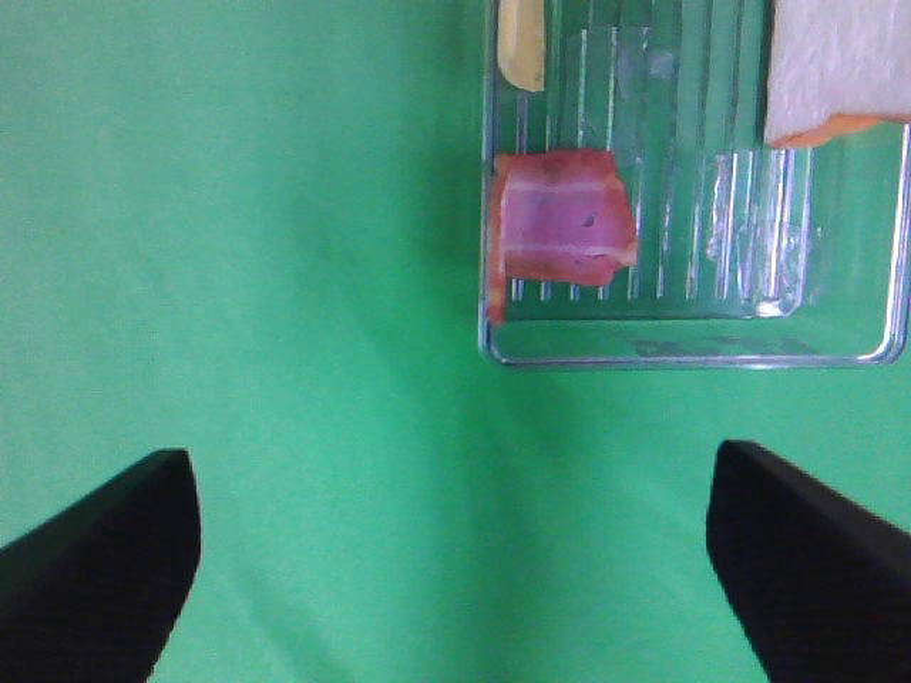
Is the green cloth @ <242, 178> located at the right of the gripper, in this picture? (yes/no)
No
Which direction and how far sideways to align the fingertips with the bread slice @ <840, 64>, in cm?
It comes to 12.1cm to the right.
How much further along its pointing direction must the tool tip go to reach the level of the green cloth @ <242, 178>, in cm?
15.4cm along the approach axis.
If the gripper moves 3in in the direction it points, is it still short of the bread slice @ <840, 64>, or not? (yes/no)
Yes
